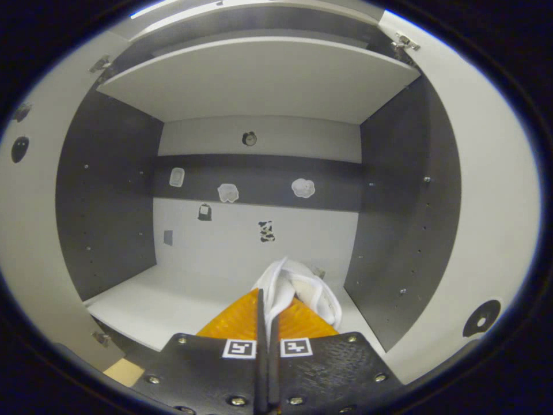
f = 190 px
Find the difference in distance from the camera, point <170, 220> versus the shelf at <167, 300>. Reply in plain English.
My estimate is 136 mm.

Find the difference in distance from the camera, point <135, 124> versus point <414, 168>. Reply in plain English.
My estimate is 90 mm.

is point <128, 161> nearer to camera compared to point <253, 272>
(Y/N)
Y

Estimate depth: point <233, 211>. Reply in plain English.
Close to 412 mm.

How distant is the shelf at <167, 300> from point <253, 272>? Reply in plain English.
They're about 220 mm apart.

